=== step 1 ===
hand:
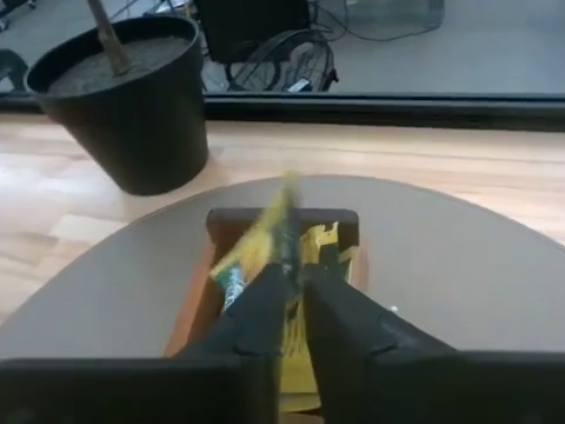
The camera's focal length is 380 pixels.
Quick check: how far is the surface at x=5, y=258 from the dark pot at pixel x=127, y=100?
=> 15.8 centimeters
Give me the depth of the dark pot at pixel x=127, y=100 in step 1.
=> It's about 22.0 centimeters away.
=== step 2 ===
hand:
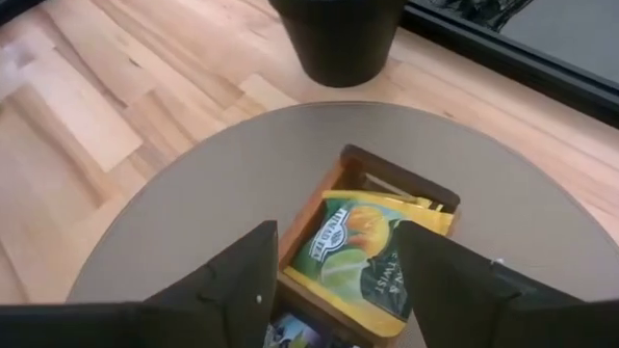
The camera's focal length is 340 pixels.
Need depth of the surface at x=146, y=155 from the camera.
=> Roughly 29.4 centimeters.
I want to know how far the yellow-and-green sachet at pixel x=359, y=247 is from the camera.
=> Approximately 17.7 centimeters.
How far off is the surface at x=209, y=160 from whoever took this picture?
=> 28.4 centimeters.
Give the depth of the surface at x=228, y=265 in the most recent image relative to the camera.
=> The surface at x=228, y=265 in the most recent image sits about 7.2 centimeters away.
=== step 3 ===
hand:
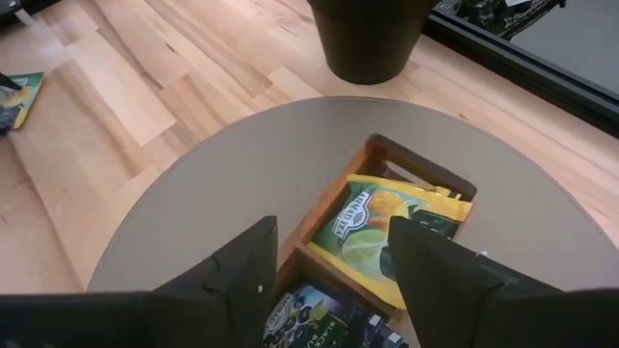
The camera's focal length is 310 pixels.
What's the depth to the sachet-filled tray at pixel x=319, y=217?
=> 19.2 centimeters, roughly.
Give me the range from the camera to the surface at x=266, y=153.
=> I'd say 27.8 centimeters.
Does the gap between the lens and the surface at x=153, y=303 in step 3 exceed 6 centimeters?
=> No.
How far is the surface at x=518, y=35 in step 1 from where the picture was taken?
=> About 209.8 centimeters from the camera.
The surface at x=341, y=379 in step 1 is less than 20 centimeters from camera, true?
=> Yes.
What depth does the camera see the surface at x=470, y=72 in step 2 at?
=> Close to 30.1 centimeters.
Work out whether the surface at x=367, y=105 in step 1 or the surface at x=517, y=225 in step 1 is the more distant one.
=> It's the surface at x=367, y=105 in step 1.
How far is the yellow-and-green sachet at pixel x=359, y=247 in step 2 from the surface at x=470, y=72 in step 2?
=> I get 21.4 centimeters.
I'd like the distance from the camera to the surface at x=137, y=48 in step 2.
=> That's 36.8 centimeters.
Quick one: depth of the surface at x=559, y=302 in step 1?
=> Estimated at 19.9 centimeters.
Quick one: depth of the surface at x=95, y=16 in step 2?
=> I'd estimate 40.5 centimeters.
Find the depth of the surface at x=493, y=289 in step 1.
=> It's about 20.8 centimeters away.
